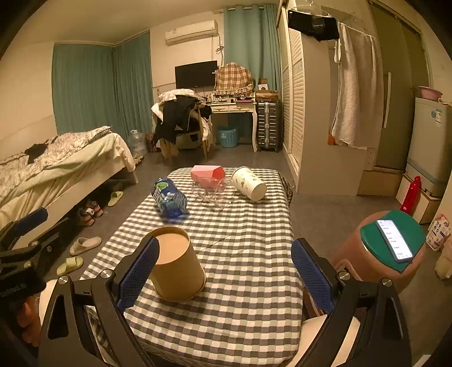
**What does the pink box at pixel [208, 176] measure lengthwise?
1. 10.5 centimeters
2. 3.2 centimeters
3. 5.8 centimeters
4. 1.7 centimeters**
1

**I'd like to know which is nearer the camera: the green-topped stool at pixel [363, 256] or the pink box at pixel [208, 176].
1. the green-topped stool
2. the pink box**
1

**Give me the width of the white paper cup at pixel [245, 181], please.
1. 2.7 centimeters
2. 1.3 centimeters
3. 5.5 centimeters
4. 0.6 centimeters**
3

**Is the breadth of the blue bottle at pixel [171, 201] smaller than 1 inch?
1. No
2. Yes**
1

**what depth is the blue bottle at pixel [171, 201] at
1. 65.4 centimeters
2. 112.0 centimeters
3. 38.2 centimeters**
3

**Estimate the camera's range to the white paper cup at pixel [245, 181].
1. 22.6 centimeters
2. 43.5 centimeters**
2

